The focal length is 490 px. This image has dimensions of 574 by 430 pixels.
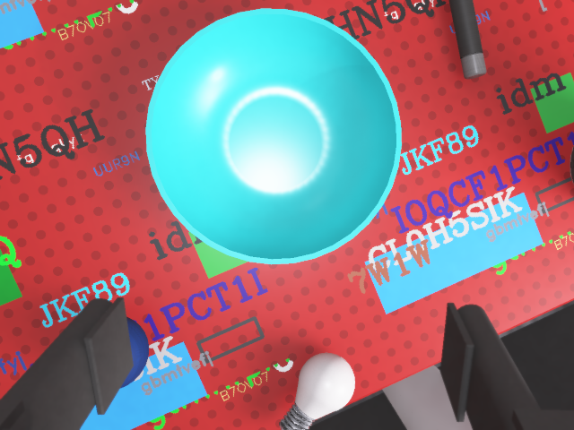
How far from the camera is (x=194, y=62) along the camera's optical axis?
0.282 meters

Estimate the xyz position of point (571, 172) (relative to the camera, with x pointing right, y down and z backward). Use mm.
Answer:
(189, -28, -315)

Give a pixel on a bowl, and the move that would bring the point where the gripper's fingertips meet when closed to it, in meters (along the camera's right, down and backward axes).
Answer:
(273, 136), offset (-0.008, -0.079, -0.184)

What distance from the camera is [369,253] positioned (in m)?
0.316

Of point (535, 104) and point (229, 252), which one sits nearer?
point (229, 252)

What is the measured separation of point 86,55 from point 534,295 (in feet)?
1.067

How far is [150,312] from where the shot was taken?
12.26 inches

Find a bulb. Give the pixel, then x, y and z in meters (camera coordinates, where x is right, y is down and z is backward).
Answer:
[319,391], at (0.019, 0.102, -0.284)

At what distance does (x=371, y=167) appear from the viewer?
0.294m

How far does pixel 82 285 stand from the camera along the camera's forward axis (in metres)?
0.309

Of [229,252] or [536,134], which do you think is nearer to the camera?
[229,252]

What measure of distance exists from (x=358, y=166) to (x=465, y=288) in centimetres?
11.0

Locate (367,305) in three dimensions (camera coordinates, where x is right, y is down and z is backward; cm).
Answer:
(5.2, 5.9, -31.8)

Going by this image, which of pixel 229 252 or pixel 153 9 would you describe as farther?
pixel 153 9

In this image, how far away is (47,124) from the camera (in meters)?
0.305

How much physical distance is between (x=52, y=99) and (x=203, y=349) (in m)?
0.177

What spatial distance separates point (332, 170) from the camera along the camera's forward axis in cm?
30.9

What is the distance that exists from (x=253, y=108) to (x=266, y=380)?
17.2 centimetres

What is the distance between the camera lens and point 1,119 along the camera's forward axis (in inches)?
11.95
